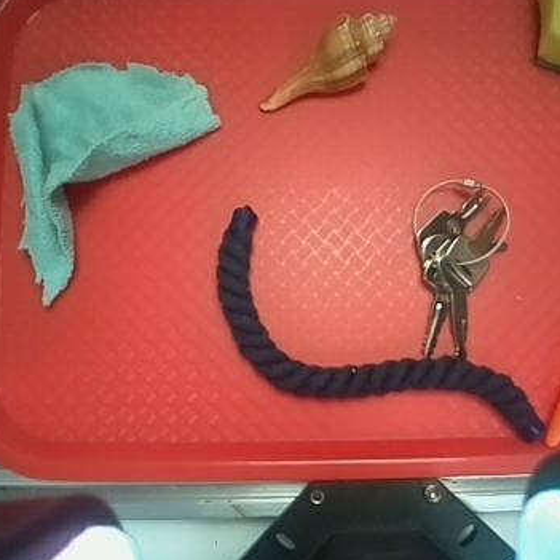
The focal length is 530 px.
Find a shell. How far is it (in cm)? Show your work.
Position in the image: (332, 61)
Opposite edges: (315, 52), (354, 87)
Apparent size = sqrt((354 - 315)**2 + (87 - 52)**2) = 52 px
Real size ~ 2.8 cm
Distance = focal length * real size / apparent size = 530 * 2.8 / 52 = 28.5 cm
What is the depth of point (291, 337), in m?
0.287
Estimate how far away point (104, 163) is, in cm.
28.1
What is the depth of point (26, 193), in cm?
27.4
